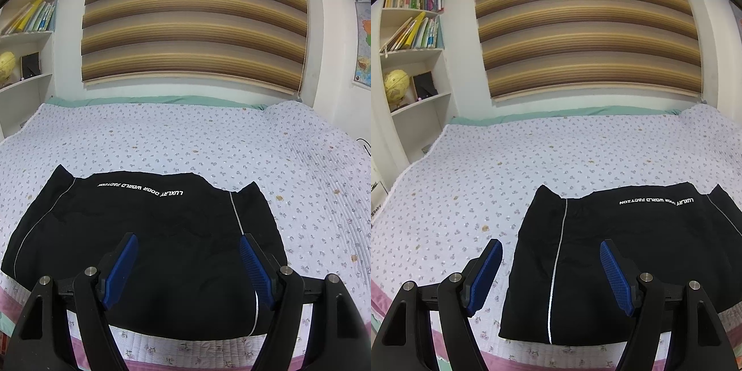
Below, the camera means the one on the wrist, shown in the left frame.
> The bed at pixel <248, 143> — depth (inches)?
around 25.2 in
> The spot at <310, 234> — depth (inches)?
around 12.5 in
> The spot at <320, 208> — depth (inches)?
around 15.0 in
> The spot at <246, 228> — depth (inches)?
around 12.2 in
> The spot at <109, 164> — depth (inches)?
around 20.6 in
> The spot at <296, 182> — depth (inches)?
around 18.5 in
